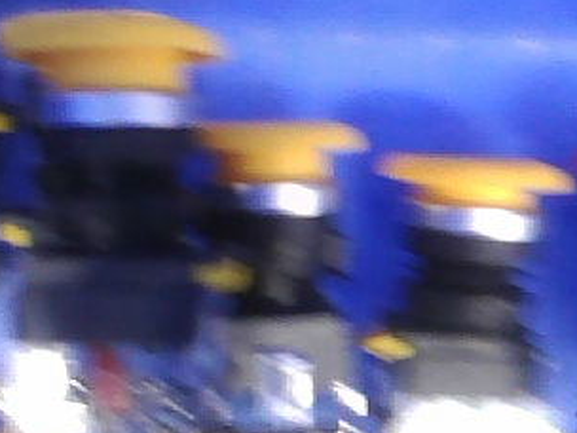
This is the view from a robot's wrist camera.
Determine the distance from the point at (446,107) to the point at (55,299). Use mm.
about 110 mm

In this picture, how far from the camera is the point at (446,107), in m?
about 0.225 m

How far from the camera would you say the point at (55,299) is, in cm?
about 15.8 cm

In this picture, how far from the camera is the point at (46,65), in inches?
about 6.5 in

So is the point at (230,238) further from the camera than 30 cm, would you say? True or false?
false

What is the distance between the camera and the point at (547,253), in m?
about 0.227 m

